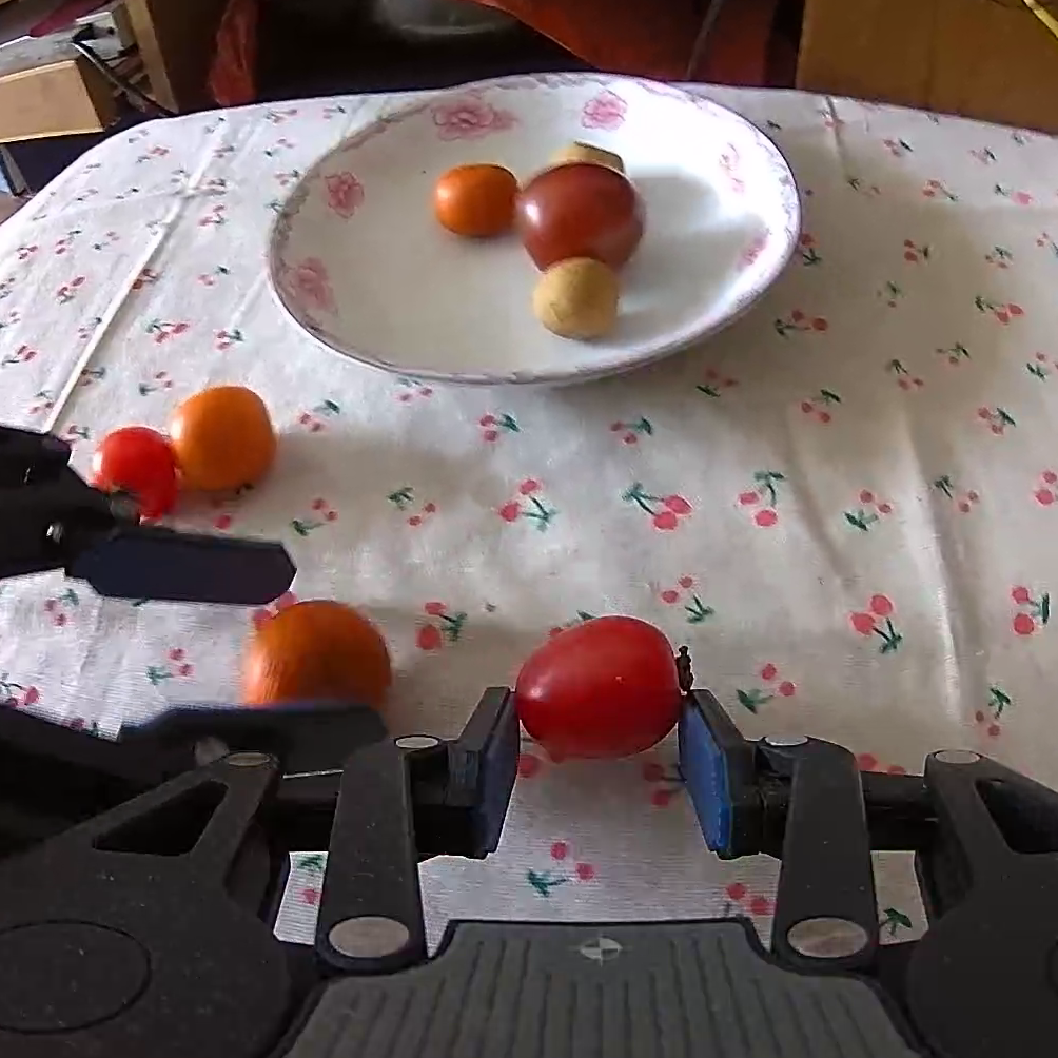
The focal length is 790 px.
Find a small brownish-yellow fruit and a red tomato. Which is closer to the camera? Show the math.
Small brownish-yellow fruit: at (574, 300), depth ≈ 21.9 cm
Red tomato: at (598, 690), depth ≈ 12.9 cm
Depths: 12.9 < 21.9
Answer: red tomato
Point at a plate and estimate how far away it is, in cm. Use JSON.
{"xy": [364, 262], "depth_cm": 25.5}
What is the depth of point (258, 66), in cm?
40.0
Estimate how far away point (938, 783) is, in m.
0.084
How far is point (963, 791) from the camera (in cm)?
8.1
